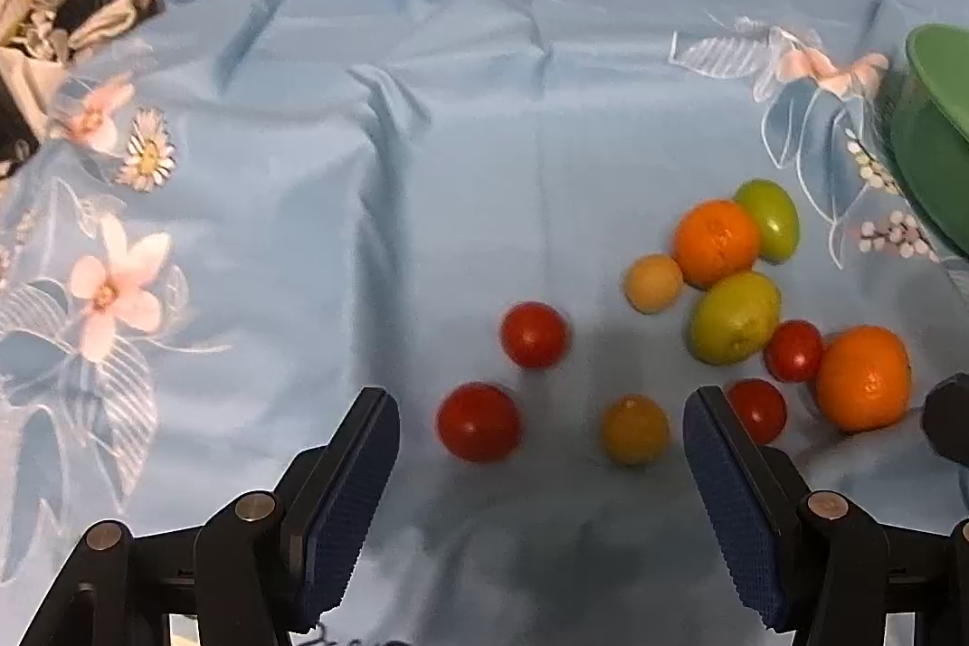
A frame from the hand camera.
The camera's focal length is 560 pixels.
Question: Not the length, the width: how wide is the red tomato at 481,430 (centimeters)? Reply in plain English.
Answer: 3.1 cm wide.

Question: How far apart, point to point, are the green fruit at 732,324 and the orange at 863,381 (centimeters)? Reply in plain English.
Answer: The distance is about 6.0 cm.

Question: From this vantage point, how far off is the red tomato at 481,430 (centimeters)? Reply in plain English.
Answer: Somewhere near 19.4 cm.

